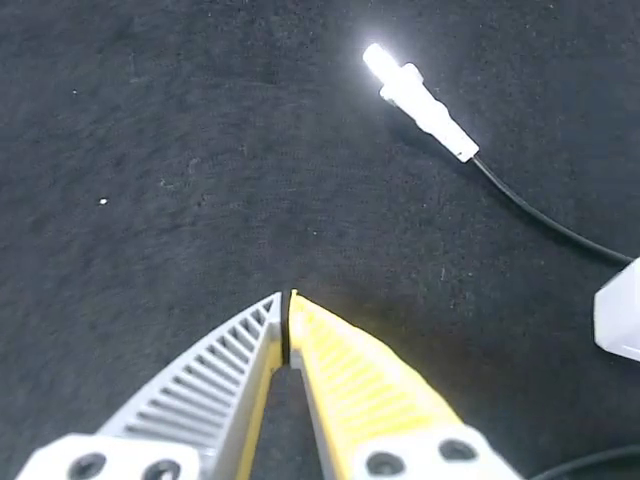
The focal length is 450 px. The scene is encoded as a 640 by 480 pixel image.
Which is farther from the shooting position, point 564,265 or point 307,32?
point 307,32

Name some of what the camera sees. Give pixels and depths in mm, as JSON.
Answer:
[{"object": "lone plug", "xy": [417, 98], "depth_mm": 157}]

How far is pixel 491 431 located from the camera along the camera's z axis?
0.141 m

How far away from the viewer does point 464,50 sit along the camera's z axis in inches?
7.14

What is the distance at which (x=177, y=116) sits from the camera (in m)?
0.178

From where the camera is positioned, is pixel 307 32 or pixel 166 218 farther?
pixel 307 32

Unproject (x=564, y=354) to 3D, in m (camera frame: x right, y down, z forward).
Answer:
(0.082, 0.039, 0.147)

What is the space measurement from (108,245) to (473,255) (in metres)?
0.129

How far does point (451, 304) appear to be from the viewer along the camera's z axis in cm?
15.3

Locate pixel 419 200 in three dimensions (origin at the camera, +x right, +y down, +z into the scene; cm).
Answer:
(4.0, -1.2, 16.4)

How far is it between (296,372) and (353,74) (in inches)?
4.53

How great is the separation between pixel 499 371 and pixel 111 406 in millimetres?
125

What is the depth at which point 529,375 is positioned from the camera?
0.478 feet

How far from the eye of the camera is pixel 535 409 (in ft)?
0.469

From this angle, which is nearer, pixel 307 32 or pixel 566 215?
pixel 566 215

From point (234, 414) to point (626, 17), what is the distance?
212mm

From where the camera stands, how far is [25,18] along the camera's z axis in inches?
7.67

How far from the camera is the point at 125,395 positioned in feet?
0.487
